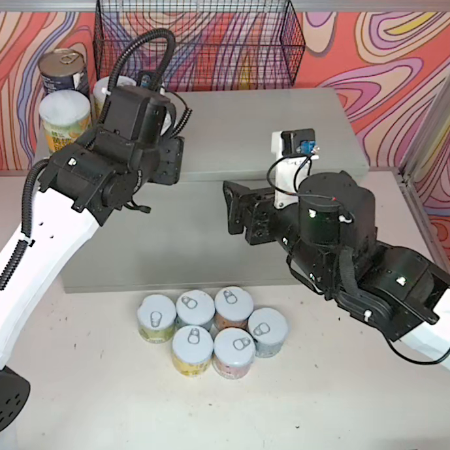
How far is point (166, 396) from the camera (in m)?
0.88
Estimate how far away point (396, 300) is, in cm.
44.9
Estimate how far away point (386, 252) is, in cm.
50.2
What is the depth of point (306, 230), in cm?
48.9
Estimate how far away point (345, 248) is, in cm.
47.5
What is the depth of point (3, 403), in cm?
48.5
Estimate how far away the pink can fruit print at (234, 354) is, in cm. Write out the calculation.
Physical size ≈ 9.1 cm
Opposite edges: (234, 328), (234, 379)
Size in pixels = 379 - 328 = 51 px
Focal length ≈ 480 px
Distance = focal length × physical size / size in pixels = 480 × 9.1 / 51 = 85.6 cm
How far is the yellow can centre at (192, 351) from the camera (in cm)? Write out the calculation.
Physical size ≈ 9.7 cm
Opposite edges: (192, 324), (192, 378)
Size in pixels = 378 - 324 = 54 px
Distance = focal length × physical size / size in pixels = 480 × 9.7 / 54 = 86.2 cm
